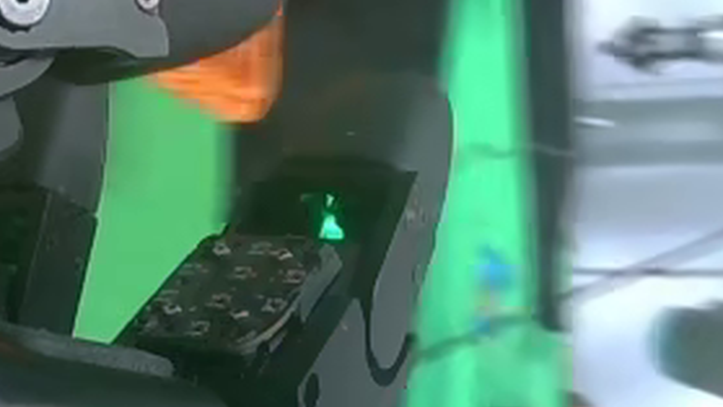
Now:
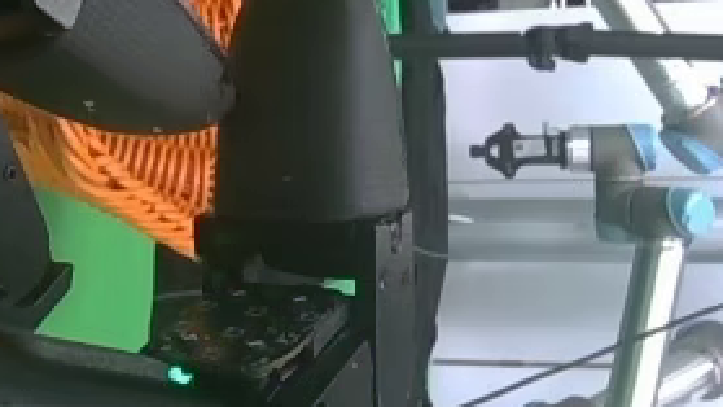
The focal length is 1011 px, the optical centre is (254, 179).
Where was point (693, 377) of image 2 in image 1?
out of view
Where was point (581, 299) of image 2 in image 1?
out of view
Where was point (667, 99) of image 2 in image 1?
out of view
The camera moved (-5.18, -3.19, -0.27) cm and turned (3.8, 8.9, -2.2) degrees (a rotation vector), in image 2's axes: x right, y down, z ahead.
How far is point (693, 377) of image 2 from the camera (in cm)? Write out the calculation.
Same point in image 1: out of view, so can't triangulate
Estimated depth ≈ 152.8 cm
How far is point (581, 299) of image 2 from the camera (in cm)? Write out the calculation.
Same point in image 1: out of view, so can't triangulate
Estimated depth ≈ 181.1 cm
